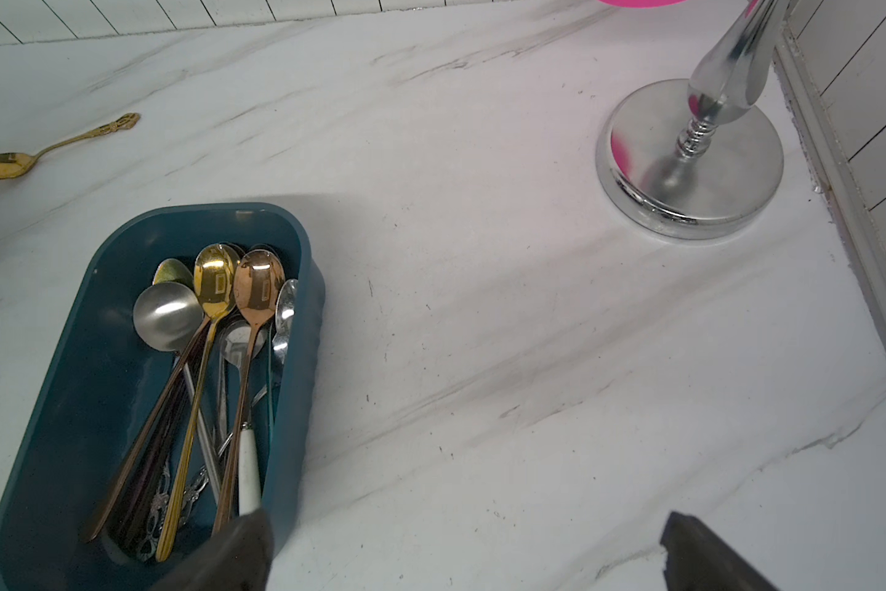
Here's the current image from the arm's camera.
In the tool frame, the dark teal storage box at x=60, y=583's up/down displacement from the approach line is 6 inches down.
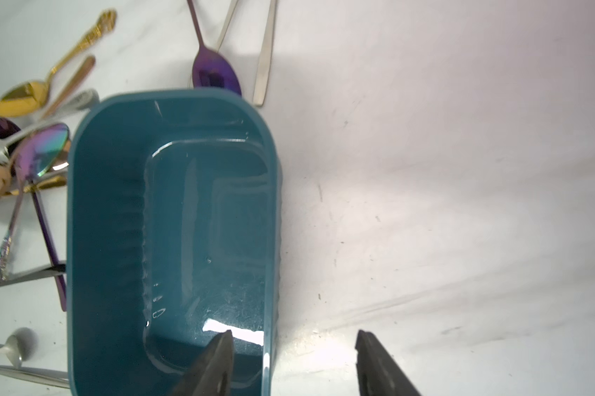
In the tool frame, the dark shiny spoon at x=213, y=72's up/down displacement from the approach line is 4 inches up.
